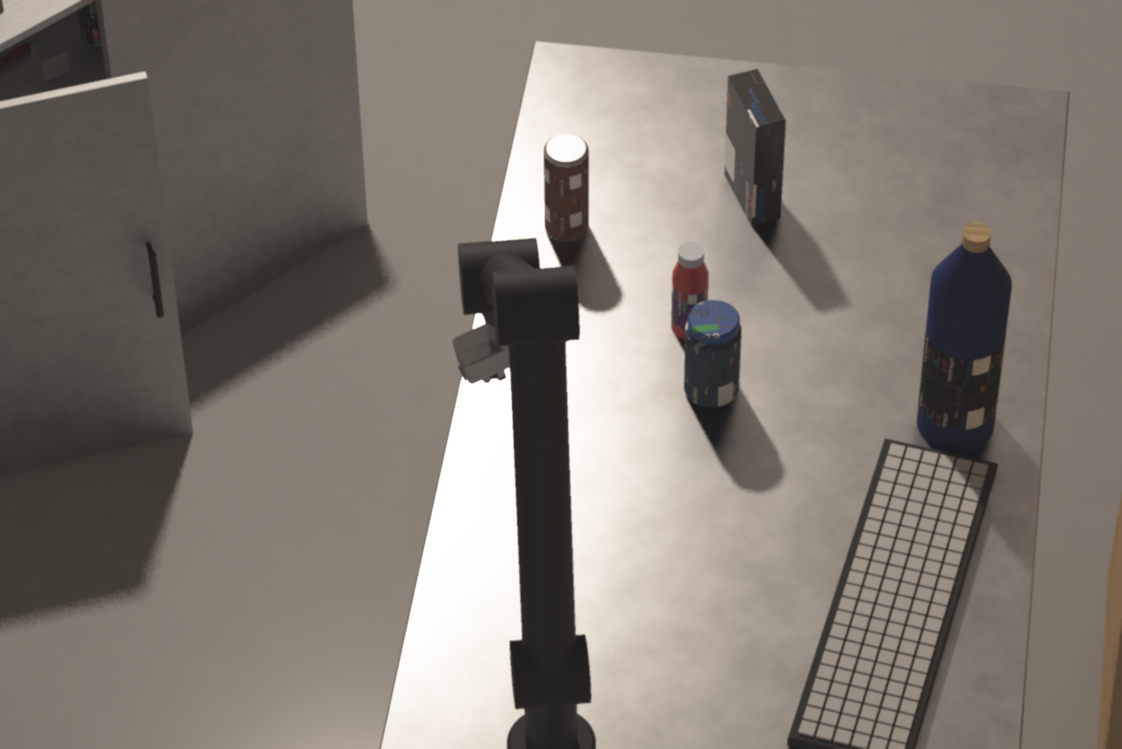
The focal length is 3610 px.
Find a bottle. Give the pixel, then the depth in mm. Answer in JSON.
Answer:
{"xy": [688, 284], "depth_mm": 4105}

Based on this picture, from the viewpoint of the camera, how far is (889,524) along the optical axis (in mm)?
3965

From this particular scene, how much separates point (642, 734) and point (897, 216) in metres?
0.820

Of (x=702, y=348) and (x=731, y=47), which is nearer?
(x=702, y=348)

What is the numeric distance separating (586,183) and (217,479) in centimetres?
123.1

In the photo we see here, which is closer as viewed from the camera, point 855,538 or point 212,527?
point 855,538

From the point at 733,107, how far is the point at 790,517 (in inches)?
20.99

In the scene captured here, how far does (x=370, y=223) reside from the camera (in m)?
5.609

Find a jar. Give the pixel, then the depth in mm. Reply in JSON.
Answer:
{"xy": [712, 353], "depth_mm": 4026}

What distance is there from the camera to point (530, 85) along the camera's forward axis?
4456 millimetres

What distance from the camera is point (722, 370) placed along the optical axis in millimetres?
4050

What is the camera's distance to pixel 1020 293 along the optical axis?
421.7cm

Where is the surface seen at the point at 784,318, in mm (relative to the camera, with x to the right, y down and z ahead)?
(259, -65, 4193)

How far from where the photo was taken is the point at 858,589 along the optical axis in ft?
12.809

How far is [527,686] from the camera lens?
362.8cm

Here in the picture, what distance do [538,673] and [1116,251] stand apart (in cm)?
217.6

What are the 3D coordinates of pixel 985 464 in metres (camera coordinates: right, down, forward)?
(0.473, 0.100, 4.021)

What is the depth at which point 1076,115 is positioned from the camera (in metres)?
5.757

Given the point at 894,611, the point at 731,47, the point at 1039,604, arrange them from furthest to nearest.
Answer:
the point at 731,47
the point at 1039,604
the point at 894,611
